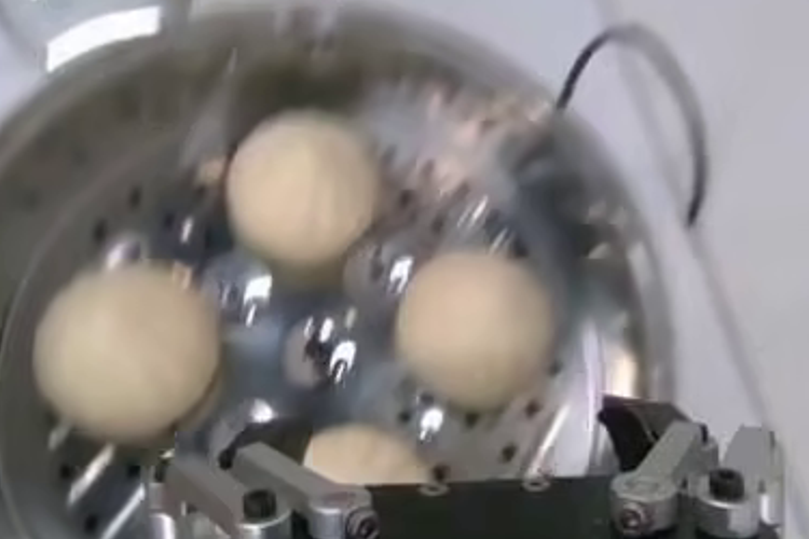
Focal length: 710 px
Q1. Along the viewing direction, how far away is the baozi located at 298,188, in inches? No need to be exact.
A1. Approximately 13 inches.

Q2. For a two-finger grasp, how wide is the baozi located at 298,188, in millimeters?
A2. Approximately 71 millimeters.

